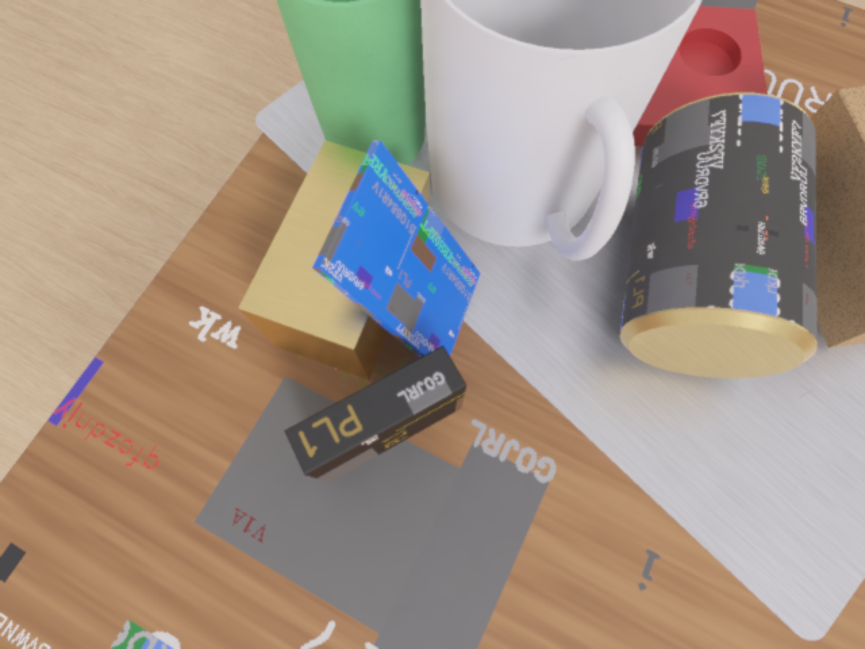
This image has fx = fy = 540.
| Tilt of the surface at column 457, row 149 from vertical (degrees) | 1° |
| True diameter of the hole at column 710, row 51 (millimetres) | 35 millimeters |
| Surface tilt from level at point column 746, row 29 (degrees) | 0° |
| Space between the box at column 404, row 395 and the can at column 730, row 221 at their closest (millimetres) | 75 millimeters |
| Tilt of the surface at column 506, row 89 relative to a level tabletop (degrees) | 90° |
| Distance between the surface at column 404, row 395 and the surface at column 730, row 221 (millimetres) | 144 millimeters |
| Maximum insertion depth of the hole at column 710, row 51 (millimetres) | 9 millimeters |
